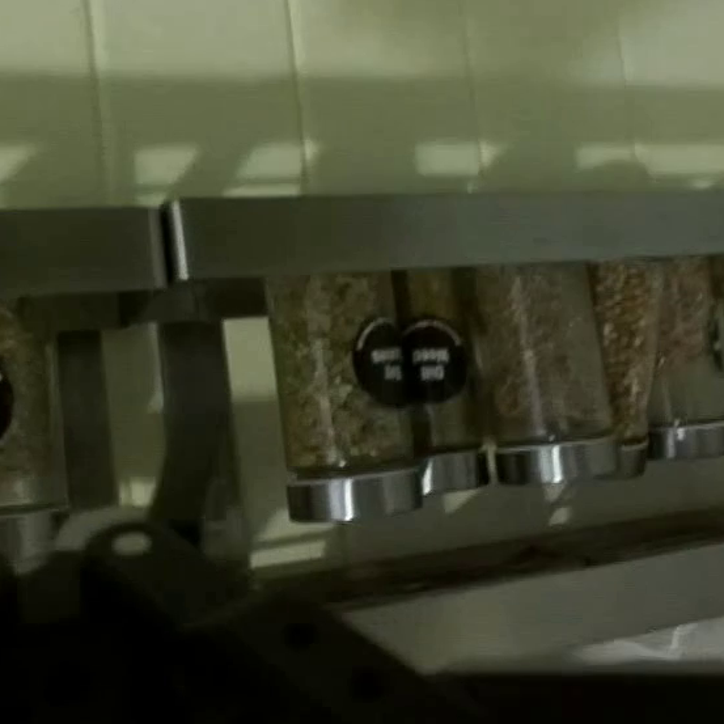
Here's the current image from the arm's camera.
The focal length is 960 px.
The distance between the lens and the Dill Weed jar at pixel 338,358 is 31.0 centimeters.
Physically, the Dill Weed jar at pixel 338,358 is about 7.8 centimeters in length.
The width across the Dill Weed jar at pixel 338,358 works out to 4.3 centimeters.
